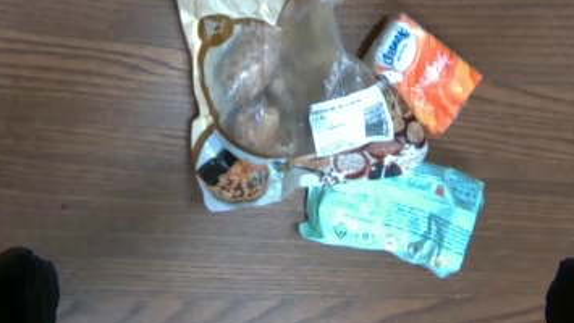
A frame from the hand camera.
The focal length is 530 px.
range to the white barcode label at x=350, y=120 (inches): 12.1
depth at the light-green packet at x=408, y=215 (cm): 34.4
